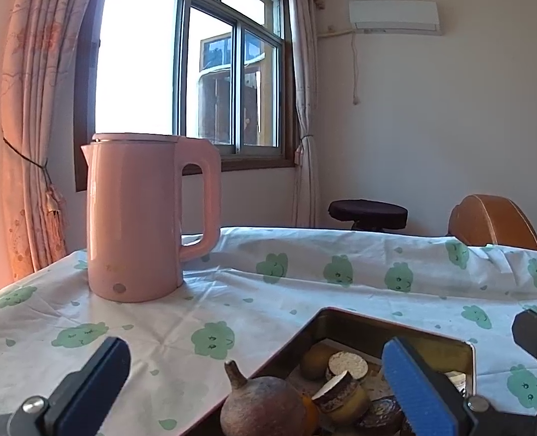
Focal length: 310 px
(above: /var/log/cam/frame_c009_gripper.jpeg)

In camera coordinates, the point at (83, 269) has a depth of 39.1 cm.
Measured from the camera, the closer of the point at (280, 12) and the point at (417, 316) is the point at (417, 316).
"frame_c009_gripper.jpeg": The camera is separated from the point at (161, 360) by 24.6 cm.
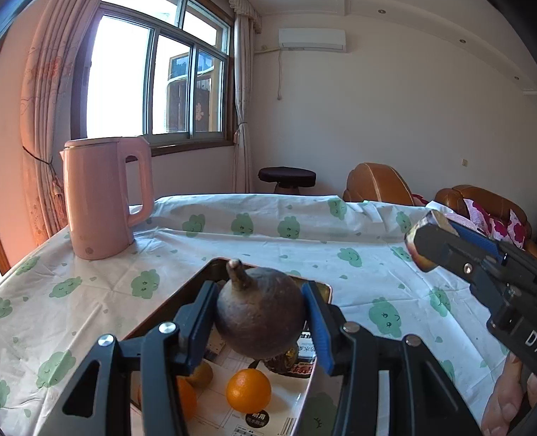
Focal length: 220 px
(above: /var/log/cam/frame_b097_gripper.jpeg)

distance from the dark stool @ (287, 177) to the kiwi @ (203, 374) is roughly 200.6 cm
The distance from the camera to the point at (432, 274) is 30.9 cm.
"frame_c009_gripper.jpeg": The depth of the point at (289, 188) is 243.2 cm.
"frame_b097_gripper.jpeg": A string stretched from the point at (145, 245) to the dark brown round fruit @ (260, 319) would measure 35.7 cm.
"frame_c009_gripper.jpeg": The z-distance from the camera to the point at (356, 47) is 235.3 cm.
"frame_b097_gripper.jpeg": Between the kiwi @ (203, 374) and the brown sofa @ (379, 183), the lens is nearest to the kiwi.
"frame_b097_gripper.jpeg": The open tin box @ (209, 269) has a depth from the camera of 25.4 cm.
